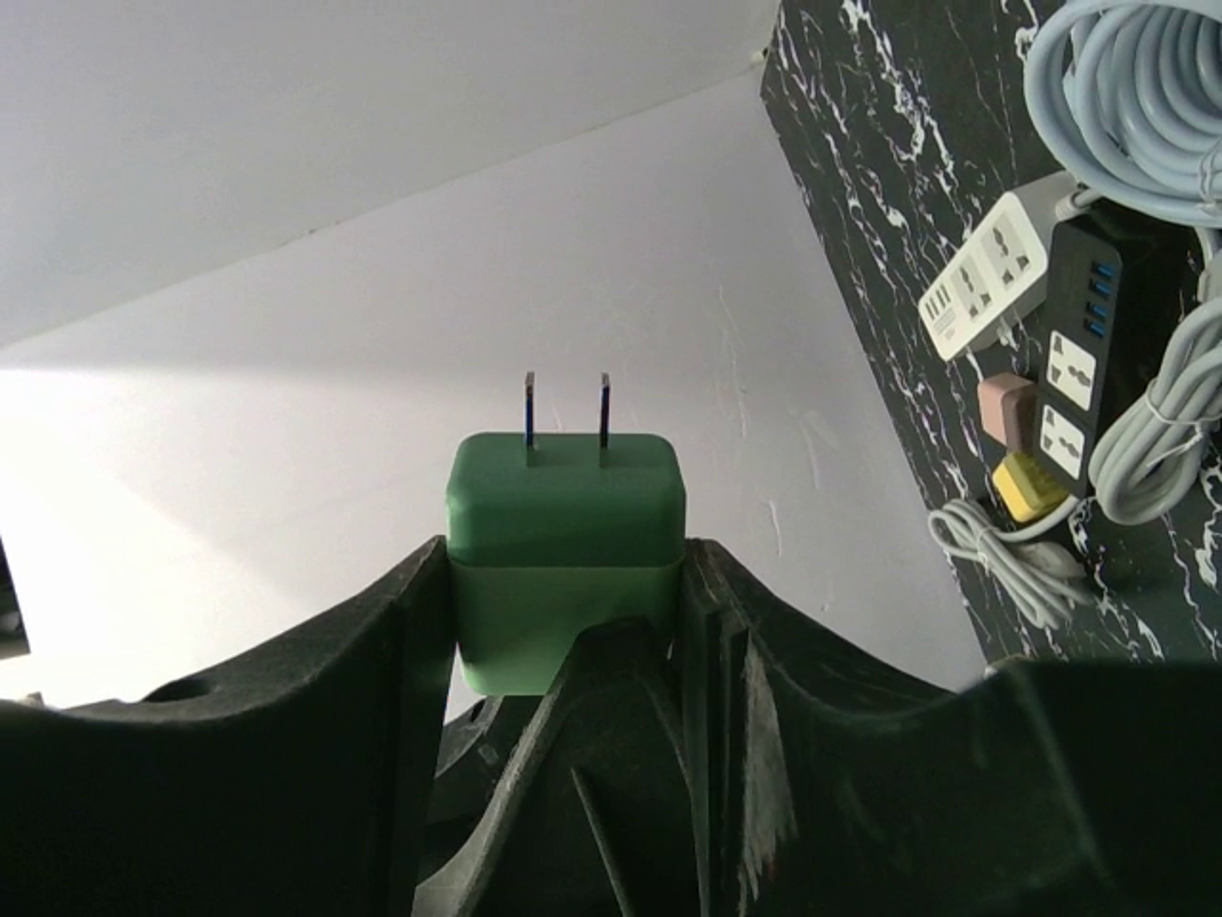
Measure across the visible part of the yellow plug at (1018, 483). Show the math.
Physical span ≈ 4.2 cm
Edge pixels: (1000, 465), (1047, 512)
Apparent span = √((1047 - 1000)² + (512 - 465)²) = 66 px
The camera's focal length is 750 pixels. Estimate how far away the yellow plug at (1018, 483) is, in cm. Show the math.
Distance = focal length × physical span / apparent span = 750 × 4.2 / 66 = 47.7 cm
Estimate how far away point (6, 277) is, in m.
0.73
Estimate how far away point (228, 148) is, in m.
0.66
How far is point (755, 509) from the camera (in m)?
0.78
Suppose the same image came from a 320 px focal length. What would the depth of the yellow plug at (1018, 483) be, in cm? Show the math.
Distance = focal length × physical span / apparent span = 320 × 4.2 / 66 = 20.4 cm
